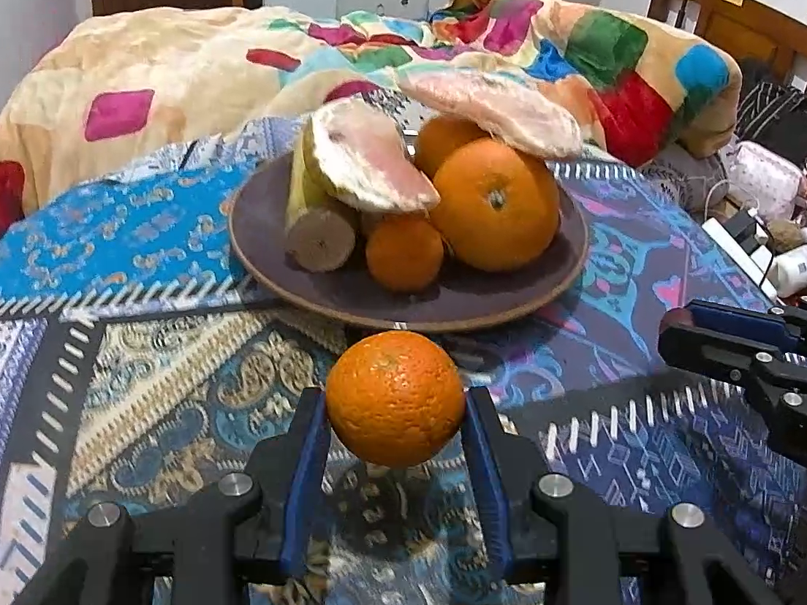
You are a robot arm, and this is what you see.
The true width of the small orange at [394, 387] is 34 millimeters.
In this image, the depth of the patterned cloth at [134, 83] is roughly 473 millimeters.
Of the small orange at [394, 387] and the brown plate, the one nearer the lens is the small orange.
